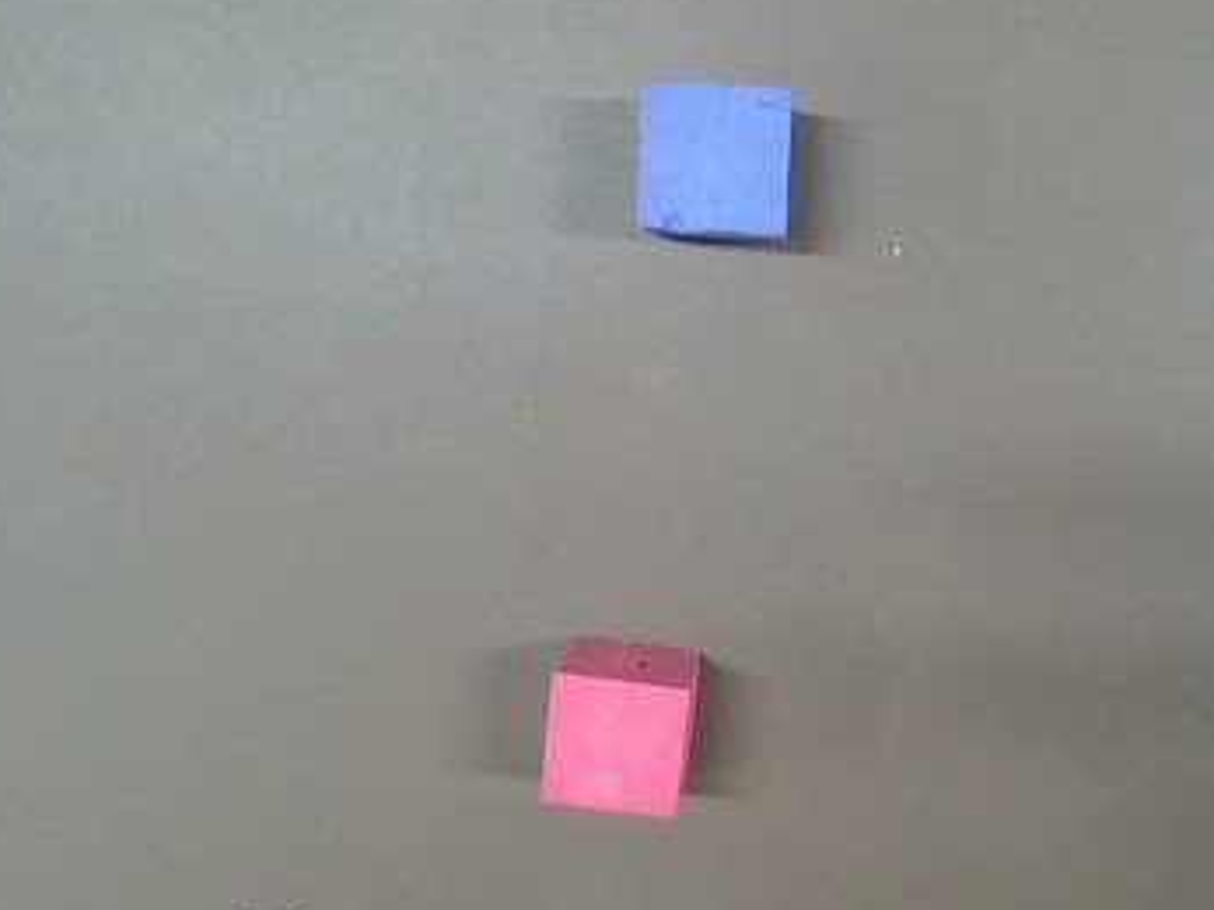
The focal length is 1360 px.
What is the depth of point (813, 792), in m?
0.65
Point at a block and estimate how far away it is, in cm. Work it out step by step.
Position in the image: (624, 698)
Endpoints: (609, 811), (630, 641)
Size in the image = sqrt((630 - 609)^2 + (811 - 641)^2) = 171 px
Real size ≈ 7.7 cm
Depth = focal length * real size / size in the image = 1360 * 7.7 / 171 = 61.2 cm
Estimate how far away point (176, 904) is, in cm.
65.5
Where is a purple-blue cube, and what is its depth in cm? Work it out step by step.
Position in the image: (715, 138)
Endpoints: (712, 235), (717, 84)
Size in the image = sqrt((717 - 712)^2 + (235 - 84)^2) = 151 px
Real size ≈ 6.0 cm
Depth = focal length * real size / size in the image = 1360 * 6.0 / 151 = 54.0 cm
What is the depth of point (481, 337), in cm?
61.5
